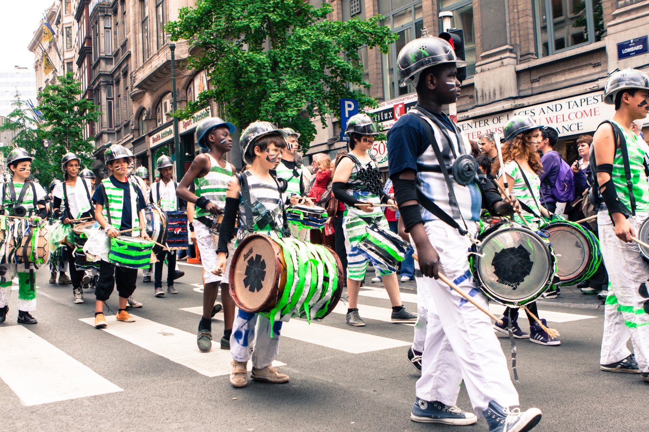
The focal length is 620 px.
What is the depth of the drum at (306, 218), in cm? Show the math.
Edges: (286, 213), (326, 217)
Physical size ~ 30.0 cm
Apparent size = sqrt((326 - 286)**2 + (217 - 213)**2) = 40 px
Depth = focal length * physical size / apparent size = 620 * 30.0 / 40 = 465.0 cm
